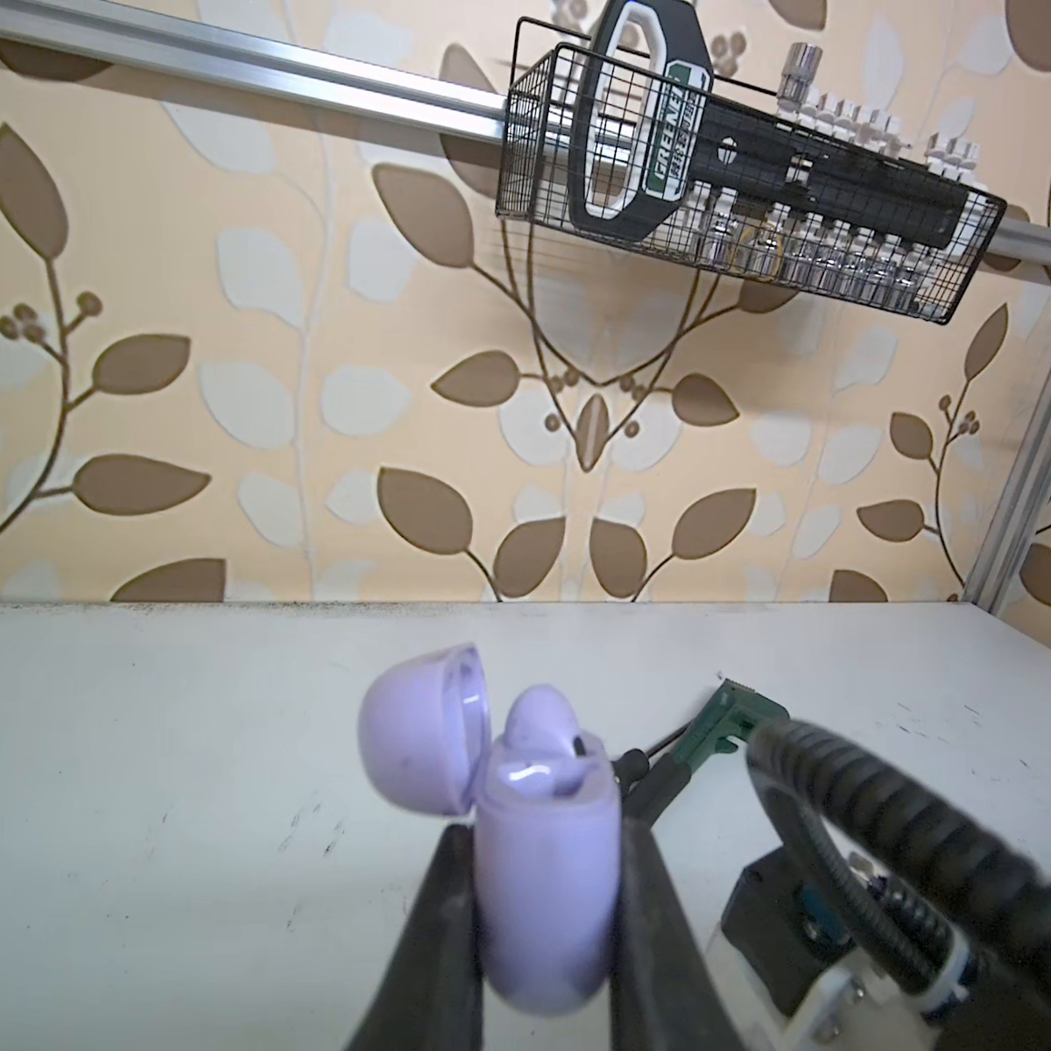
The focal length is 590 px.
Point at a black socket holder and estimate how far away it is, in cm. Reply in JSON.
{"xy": [845, 182], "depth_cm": 42.0}
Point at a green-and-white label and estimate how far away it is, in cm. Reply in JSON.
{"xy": [666, 137], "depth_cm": 38.8}
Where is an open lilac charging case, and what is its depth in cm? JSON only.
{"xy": [550, 909], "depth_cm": 7.2}
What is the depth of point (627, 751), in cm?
40.8
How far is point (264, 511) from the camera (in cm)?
56.2
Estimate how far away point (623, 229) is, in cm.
40.8
